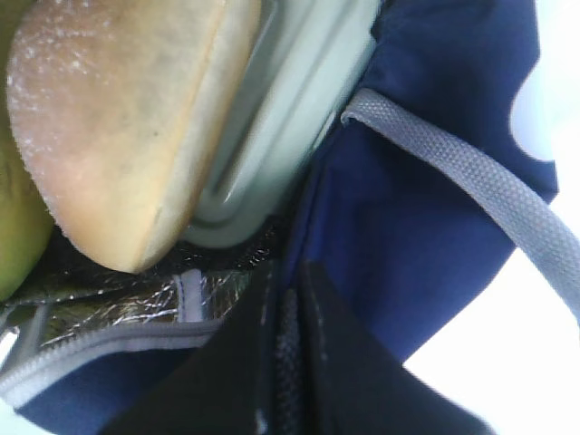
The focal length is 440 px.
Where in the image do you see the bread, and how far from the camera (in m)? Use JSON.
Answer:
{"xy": [118, 127], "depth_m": 0.124}

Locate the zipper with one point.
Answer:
[109, 349]

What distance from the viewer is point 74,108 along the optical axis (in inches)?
4.82

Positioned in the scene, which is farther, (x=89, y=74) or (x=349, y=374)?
(x=89, y=74)

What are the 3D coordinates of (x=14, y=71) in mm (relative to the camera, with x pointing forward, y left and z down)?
(119, 74, -35)

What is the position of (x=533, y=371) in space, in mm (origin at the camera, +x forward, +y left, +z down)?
(255, -137, 97)

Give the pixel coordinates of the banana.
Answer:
(13,244)

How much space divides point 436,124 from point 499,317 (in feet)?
0.50

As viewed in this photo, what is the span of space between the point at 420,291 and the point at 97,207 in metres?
0.10

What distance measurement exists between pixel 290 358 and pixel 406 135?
0.09 metres

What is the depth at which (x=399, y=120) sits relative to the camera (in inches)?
5.93

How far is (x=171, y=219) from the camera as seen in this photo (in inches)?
5.41

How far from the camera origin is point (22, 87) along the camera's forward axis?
0.12 metres

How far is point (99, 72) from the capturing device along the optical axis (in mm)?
122

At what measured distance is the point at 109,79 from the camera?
0.12 metres

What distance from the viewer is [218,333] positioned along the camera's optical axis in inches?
3.30

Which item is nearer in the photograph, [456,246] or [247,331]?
[247,331]

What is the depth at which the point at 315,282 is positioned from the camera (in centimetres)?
10.3

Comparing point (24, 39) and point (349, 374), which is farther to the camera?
point (24, 39)
